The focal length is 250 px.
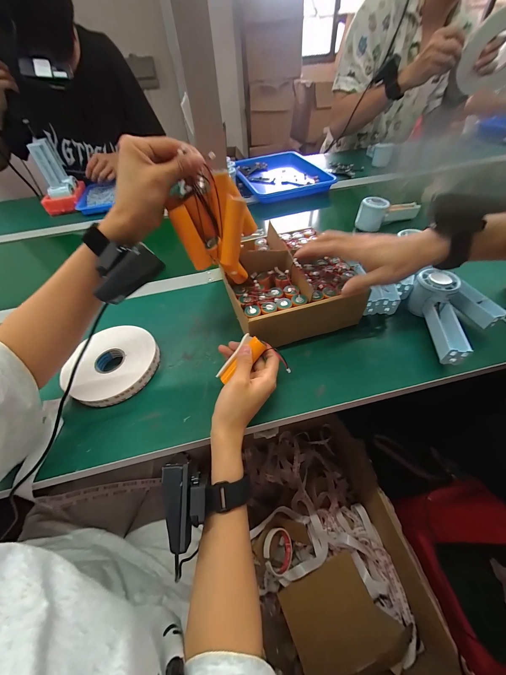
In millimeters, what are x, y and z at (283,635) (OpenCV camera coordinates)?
(72, 693, 578)

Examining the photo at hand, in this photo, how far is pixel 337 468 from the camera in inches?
28.82

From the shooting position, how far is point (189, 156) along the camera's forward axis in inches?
9.92

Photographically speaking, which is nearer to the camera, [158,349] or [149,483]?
[158,349]

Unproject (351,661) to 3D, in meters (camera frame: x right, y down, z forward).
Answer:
(0.186, 0.614, 0.471)

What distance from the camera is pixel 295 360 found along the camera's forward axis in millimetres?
367

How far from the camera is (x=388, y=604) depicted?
1.895 feet

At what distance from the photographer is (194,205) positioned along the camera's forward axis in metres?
0.287

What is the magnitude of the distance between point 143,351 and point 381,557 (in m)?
0.731

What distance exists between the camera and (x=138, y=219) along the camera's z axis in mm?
261

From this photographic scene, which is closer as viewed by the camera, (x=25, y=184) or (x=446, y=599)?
(x=446, y=599)

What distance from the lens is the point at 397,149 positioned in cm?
83.9

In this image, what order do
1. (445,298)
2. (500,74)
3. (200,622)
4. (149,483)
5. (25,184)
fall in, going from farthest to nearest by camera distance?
(25,184), (500,74), (149,483), (445,298), (200,622)

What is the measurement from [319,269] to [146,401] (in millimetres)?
317

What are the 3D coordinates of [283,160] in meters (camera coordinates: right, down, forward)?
(0.109, -0.636, 0.897)

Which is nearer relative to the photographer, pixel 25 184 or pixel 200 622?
pixel 200 622

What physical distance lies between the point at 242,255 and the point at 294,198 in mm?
464

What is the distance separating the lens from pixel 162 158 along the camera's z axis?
25.6cm

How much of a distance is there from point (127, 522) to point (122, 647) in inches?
13.14

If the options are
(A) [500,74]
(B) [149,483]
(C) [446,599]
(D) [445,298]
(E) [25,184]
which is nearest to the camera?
(D) [445,298]

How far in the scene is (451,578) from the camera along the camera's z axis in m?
0.774

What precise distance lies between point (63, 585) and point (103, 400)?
183 mm

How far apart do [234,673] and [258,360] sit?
263mm
